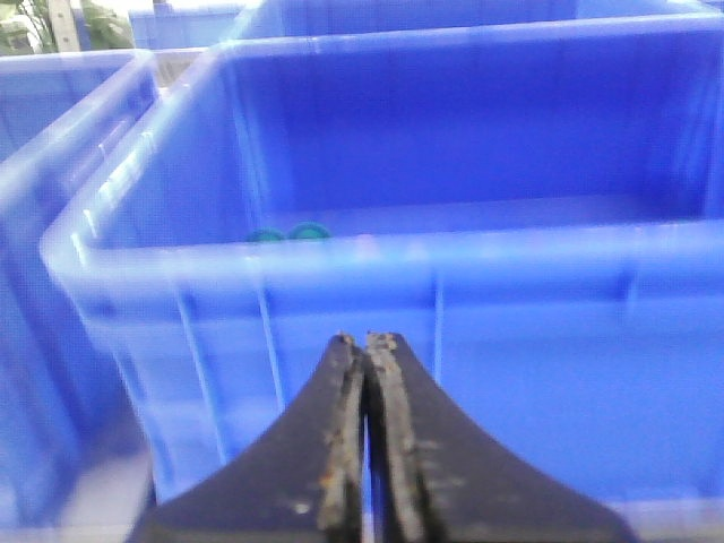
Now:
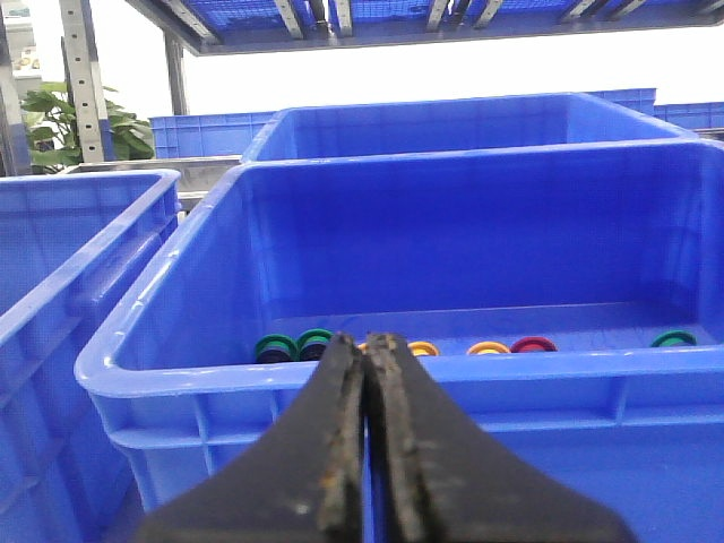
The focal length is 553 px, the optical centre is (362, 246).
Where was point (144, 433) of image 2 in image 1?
[122, 317]
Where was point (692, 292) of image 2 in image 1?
[700, 184]
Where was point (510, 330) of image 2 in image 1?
[510, 225]
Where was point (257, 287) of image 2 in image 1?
[245, 181]
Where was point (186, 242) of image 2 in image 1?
[161, 122]
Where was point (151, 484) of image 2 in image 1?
[135, 370]
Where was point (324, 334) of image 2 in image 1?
[316, 228]
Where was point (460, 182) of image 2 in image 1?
[463, 65]
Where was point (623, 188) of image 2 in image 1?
[638, 71]
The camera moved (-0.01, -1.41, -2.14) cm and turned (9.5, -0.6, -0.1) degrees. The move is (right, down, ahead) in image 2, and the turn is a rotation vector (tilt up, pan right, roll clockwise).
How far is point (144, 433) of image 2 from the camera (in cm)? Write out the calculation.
Same point in image 1: (122, 317)
Lens distortion: small
With the camera's turn undone = (122, 317) rotated by (-9.5, 0.6, 0.1) degrees = (120, 412)
Shift in x = 120 - 144 = -24 px
Pixels from centre = 120 - 362 = -242 px
Depth = (focal length * move right - pixels from centre * move ahead) / shift = (553 * (-0.01) - (-242) * (-2.14)) / (-24) = (-5.53 - 517.88) / (-24) = -523.41 / (-24) = 21.8 cm
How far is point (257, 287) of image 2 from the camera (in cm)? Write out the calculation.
Same point in image 1: (245, 181)
Lens distortion: small
With the camera's turn undone = (245, 181) rotated by (-9.5, 0.6, 0.1) degrees = (252, 273)
Shift in y = 273 - 287 = -14 px
Pixels from centre = 273 - 246 = 27 px
Depth = (focal length * move down - pixels from centre * move ahead) / shift = (553 * (-1.41) - 27 * (-2.14)) / (-14) = (-779.73 - (-57.78)) / (-14) = -721.95 / (-14) = 51.6 cm
